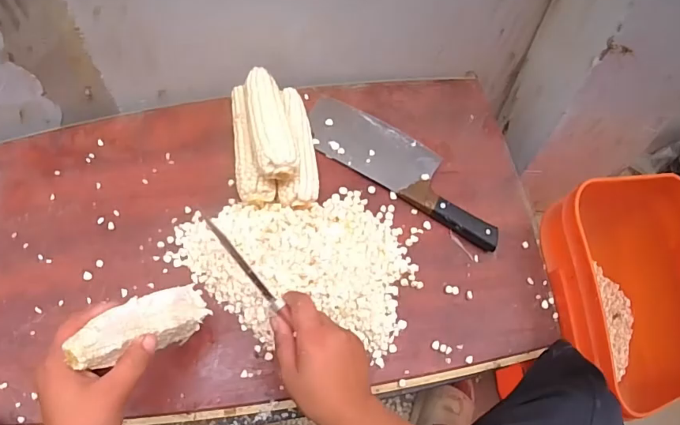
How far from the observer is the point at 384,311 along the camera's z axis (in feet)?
1.792

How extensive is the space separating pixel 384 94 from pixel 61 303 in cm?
51.4

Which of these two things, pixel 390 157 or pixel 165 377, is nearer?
pixel 165 377

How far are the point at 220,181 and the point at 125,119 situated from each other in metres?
0.161

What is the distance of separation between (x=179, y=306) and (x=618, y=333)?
31.03 inches

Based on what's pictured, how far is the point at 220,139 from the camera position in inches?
23.47

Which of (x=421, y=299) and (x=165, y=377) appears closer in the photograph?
(x=165, y=377)

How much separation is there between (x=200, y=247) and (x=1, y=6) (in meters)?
0.364

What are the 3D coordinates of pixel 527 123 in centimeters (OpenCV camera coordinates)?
(31.9, -15.2, 75.7)

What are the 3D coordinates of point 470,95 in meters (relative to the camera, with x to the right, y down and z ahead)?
(0.209, -0.180, 0.716)

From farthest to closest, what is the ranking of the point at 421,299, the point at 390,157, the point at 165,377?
the point at 390,157
the point at 421,299
the point at 165,377

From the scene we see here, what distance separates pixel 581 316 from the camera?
21.92 inches

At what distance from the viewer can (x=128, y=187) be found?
550mm

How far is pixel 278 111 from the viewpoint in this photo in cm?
53.5

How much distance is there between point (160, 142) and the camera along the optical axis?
584mm

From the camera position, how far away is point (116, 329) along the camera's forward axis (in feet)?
1.015

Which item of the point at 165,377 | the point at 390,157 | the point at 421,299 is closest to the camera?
the point at 165,377

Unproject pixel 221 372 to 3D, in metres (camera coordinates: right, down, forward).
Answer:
(-0.125, 0.173, 0.492)

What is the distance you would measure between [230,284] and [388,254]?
189mm

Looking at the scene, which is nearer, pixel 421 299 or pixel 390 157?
pixel 421 299

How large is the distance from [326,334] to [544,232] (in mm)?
379

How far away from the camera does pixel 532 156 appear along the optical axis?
746mm

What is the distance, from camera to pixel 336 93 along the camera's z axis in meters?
0.666
